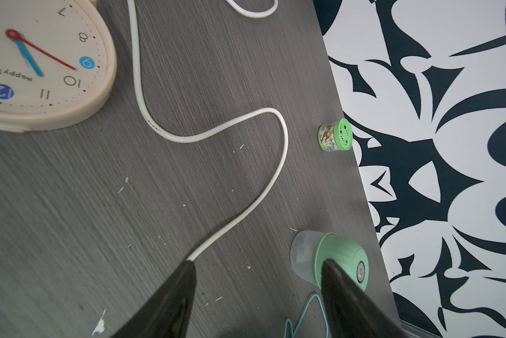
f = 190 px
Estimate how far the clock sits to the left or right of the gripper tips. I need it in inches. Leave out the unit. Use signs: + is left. 6.4
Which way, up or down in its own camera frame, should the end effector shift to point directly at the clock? up
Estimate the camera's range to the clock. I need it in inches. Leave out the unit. 5.8
